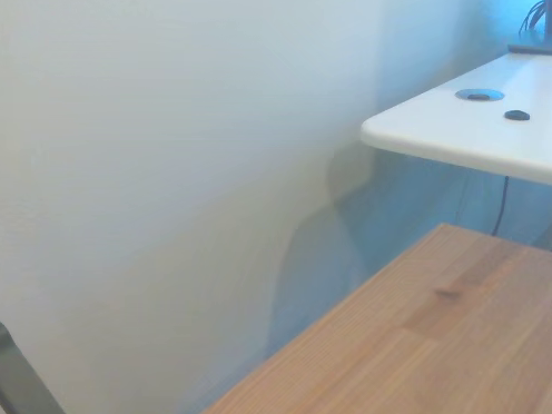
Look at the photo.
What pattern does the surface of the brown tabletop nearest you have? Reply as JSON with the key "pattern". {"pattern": "wood grain"}
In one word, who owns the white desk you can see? Unknown
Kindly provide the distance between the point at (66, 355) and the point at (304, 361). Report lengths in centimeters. 33.4 cm
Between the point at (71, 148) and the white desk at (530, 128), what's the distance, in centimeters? 55.7 cm
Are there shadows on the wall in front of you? Yes, there are.
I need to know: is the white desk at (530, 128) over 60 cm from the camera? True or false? true
